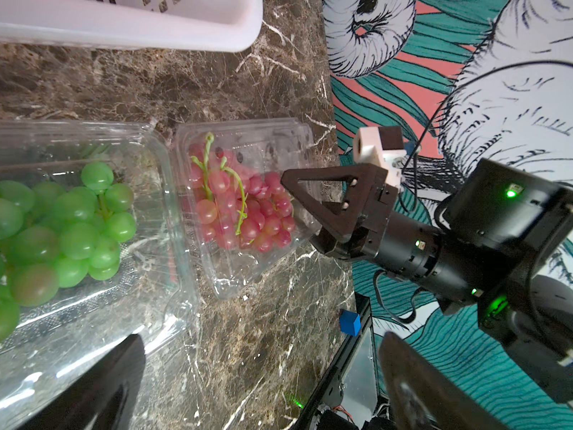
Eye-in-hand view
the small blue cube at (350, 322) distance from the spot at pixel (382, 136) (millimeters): 368
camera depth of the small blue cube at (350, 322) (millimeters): 506
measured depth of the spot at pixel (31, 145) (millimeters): 136
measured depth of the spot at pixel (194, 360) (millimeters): 237
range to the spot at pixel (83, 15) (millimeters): 80
